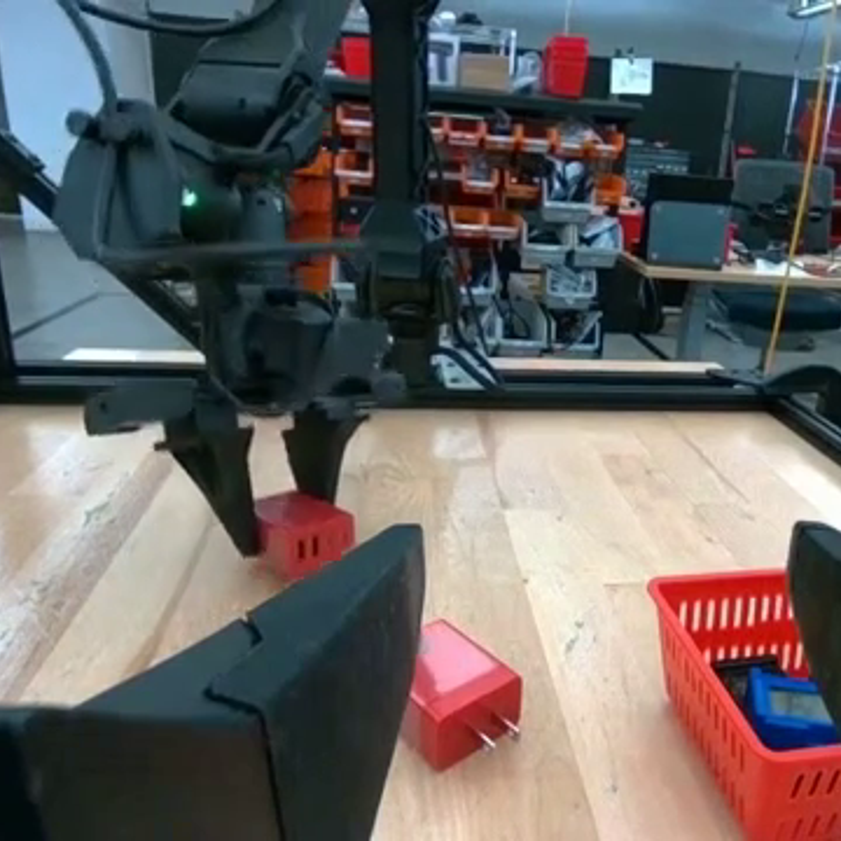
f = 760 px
What is the lateral distance, with direction, from the gripper tips to the red charger block near (x=463, y=713)? Tell me briefly. Answer: Should be 3.9 centimeters to the left.
How far forward, along the gripper's axis, is the red charger block near (x=463, y=713) from the tips of the jaws? Tell me briefly. Answer: 15.0 centimeters or so.
